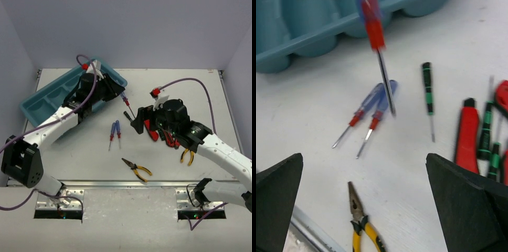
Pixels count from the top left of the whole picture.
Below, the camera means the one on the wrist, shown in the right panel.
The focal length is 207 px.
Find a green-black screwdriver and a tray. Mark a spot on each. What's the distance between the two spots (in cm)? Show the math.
Green-black screwdriver: pixel (426, 89), depth: about 37.0 cm
Tray: pixel (275, 50), depth: about 39.5 cm
Difference across the image: about 29.5 cm
Depth difference = 39.5 - 37.0 = 2.5 cm
Distance = sqrt(difference across the image^2 + depth difference^2) = sqrt(29.5^2 + 2.5^2) = 29.6 cm
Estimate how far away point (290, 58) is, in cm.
48.4
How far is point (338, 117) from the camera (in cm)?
42.5
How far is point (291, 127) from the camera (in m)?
0.46
